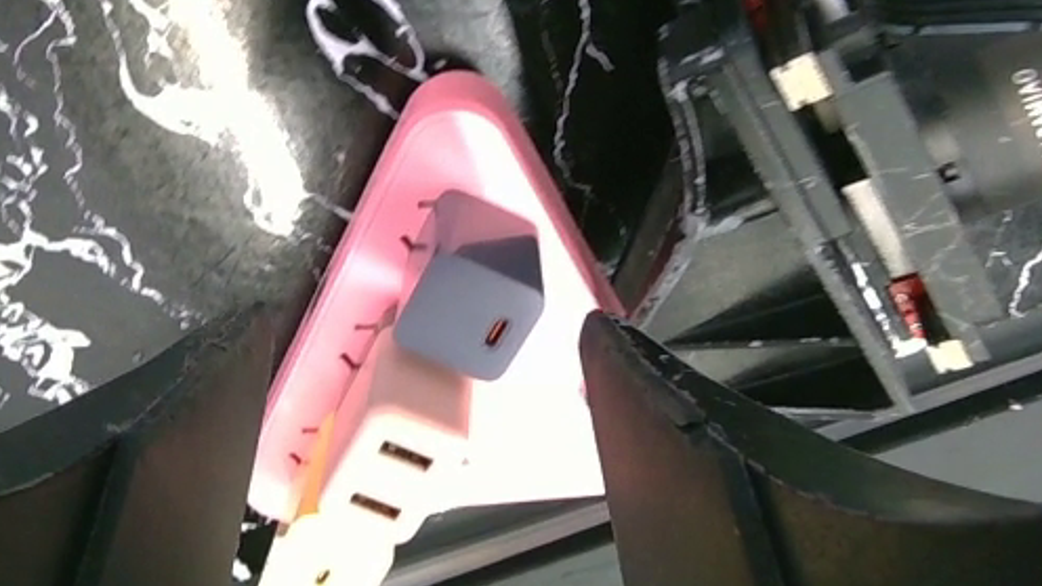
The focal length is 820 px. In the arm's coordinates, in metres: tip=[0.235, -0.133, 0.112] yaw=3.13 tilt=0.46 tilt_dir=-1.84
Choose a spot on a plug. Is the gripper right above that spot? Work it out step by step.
Plug: at (469, 316)
Where the gripper would land: (399, 194)
Offset right in the image ≈ 0.012 m
Offset up in the image ≈ -0.016 m
Image right, in the arm's axes = (cos(yaw), sin(yaw)) = (cos(3.13), sin(3.13)) = (-1.000, 0.012)
Image up, in the arm's axes = (-sin(yaw), cos(yaw)) = (-0.012, -1.000)
Move = offset right · image right + offset up · image up = 0.012 · (-1.000, 0.012) + (-0.016) · (-0.012, -1.000) = (-0.012, 0.016) m
Target = tip + move = (0.235, -0.133) + (-0.012, 0.016) = (0.223, -0.117) m
Length of the move = √((-0.012)² + 0.016²) = 0.02000 m
Lined up (within 0.02 m)? 0.02000 ≥ 0.02, so no
